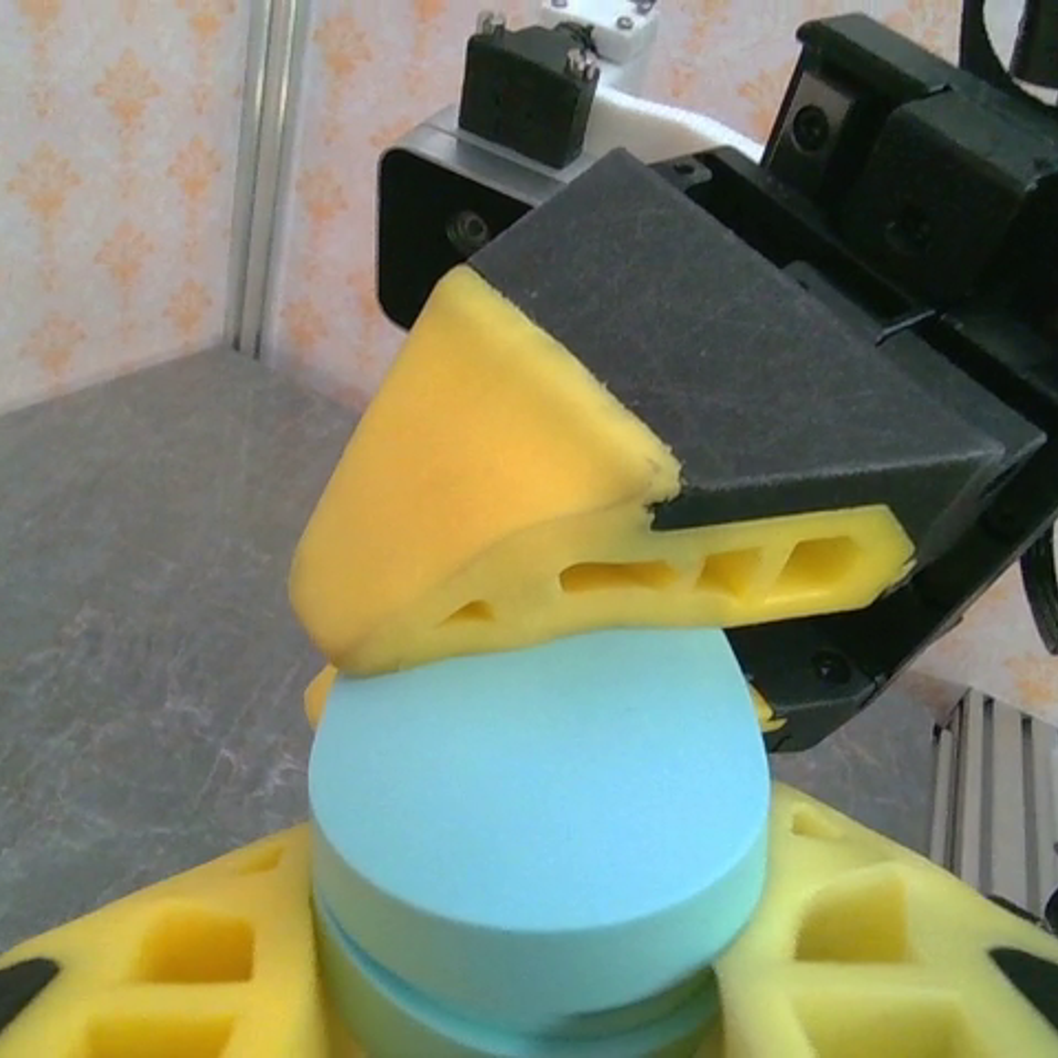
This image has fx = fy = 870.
The true width of the smooth pale-blue oval case seen at 543,814 is 0.036 m.
